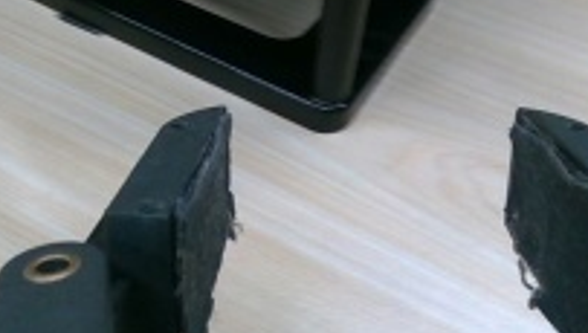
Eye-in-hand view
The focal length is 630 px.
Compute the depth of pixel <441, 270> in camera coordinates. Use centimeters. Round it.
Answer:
approximately 22 centimeters
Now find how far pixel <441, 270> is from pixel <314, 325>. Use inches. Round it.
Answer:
approximately 2 inches
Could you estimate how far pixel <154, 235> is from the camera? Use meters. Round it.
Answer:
approximately 0.07 meters
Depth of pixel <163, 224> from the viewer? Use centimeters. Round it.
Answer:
approximately 7 centimeters
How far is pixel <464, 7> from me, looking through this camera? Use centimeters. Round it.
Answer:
approximately 33 centimeters
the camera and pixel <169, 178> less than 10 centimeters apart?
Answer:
yes
